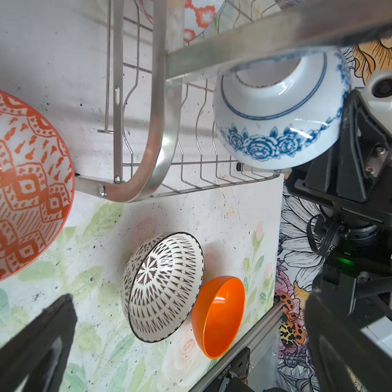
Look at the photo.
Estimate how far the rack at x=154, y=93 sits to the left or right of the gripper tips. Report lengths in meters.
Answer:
0.016 meters to the left, more or less.
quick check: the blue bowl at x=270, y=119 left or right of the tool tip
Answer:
The answer is right.
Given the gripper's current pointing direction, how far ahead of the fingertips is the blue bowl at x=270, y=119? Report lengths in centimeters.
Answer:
About 10.5 centimeters along the axis.
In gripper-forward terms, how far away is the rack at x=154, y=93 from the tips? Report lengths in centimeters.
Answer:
About 6.0 centimeters along the axis.
